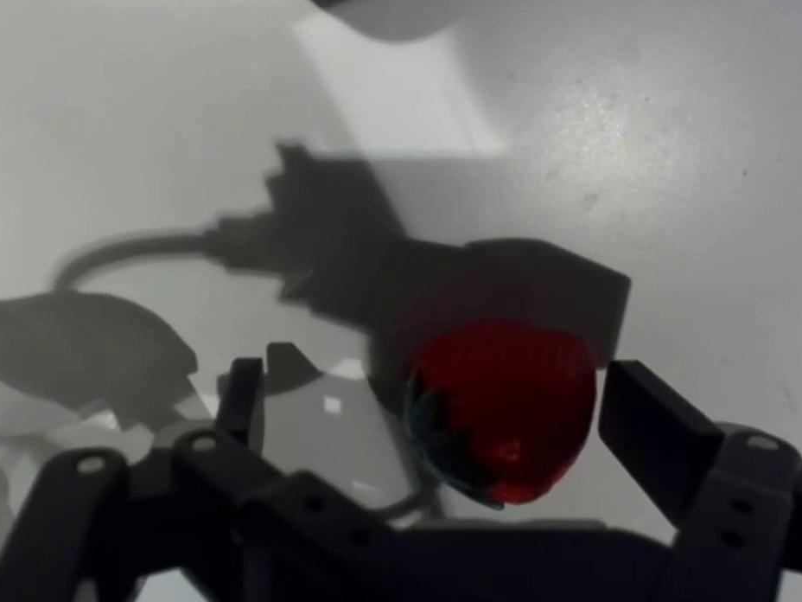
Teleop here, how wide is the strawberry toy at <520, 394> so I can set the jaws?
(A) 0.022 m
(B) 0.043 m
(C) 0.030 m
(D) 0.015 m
B
